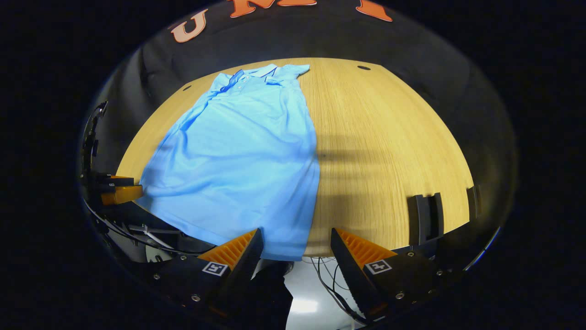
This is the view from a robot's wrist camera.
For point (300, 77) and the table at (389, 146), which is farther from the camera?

point (300, 77)

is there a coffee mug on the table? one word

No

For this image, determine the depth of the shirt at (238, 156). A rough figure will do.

0.20 m

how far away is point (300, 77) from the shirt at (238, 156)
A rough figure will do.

0.32 m

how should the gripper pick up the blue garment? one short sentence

Pinch the fabric gently at an edge and lift slowly so it doesn't snag or bunch up.

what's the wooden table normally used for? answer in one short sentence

It gives a flat surface for working or putting things on.

